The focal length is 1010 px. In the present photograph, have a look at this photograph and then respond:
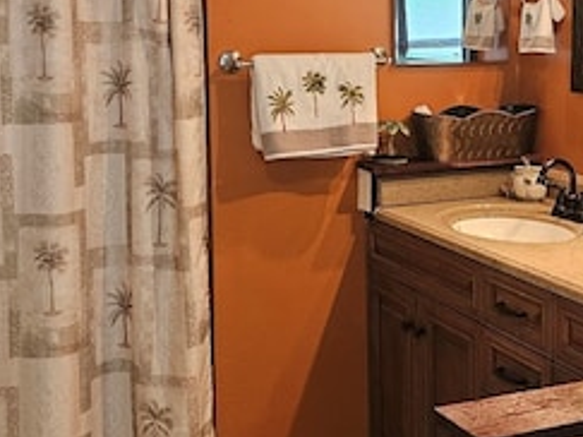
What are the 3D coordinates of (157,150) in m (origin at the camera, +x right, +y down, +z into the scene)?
(-0.37, -0.19, 2.84)

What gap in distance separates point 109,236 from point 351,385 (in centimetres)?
88

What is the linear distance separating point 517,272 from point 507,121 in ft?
2.85

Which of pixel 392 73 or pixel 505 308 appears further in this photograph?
pixel 392 73

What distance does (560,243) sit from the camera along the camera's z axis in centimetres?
249

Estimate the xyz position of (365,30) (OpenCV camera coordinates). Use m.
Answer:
(0.22, -0.57, 2.99)

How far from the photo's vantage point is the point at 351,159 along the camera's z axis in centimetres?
303

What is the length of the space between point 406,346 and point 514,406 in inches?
56.8

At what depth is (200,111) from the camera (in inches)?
111

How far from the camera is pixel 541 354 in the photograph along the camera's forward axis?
2262 millimetres

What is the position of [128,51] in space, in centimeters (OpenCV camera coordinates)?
(-44, -46, 279)

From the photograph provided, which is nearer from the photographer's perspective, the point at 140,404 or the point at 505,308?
the point at 505,308

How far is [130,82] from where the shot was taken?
2796 millimetres

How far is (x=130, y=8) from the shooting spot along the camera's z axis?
2779 mm

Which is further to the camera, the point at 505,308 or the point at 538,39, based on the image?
the point at 538,39

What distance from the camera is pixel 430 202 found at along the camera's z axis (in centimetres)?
300

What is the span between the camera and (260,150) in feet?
9.39

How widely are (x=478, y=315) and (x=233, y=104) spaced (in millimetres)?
937

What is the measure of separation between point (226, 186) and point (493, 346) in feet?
3.01

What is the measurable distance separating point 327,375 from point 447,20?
116 cm

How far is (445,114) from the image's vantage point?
10.0 feet
